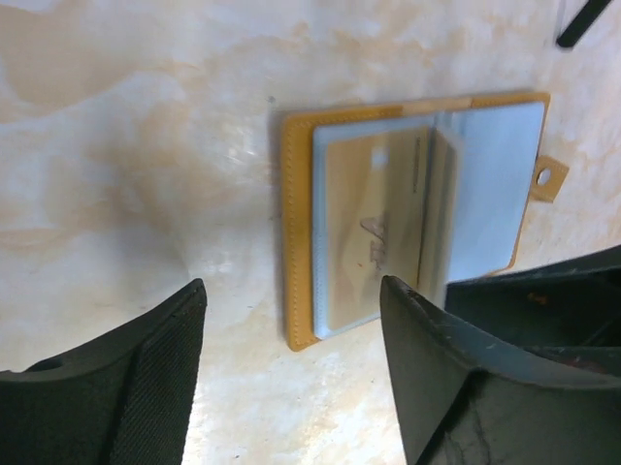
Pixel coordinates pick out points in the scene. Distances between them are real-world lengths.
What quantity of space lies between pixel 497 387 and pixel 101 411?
63 mm

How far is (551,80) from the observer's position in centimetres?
23.2

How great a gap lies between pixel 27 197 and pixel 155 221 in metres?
0.038

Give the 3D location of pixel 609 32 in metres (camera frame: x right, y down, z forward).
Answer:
(0.172, -0.115, 0.245)

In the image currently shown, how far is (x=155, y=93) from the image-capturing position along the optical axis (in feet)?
0.426

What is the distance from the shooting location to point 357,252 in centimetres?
18.2

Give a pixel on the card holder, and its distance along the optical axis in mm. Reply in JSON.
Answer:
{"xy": [295, 233], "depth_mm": 168}

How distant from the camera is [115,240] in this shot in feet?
0.454

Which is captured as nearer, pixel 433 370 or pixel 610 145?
pixel 433 370

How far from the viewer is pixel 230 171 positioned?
0.152 m

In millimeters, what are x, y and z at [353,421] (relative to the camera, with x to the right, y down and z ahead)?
(25, 109, 242)

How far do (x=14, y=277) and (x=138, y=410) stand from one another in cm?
7.5

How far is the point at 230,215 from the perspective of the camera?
0.157 meters

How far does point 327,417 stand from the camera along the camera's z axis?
8.95 inches

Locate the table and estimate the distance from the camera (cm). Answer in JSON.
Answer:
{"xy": [72, 145], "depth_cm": 12.2}

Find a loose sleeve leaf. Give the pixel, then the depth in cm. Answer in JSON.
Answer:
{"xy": [441, 194], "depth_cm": 19.4}

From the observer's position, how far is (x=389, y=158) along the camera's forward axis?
0.178 metres

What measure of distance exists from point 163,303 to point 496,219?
0.596 ft

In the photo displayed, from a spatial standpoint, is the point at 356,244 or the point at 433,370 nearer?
the point at 433,370
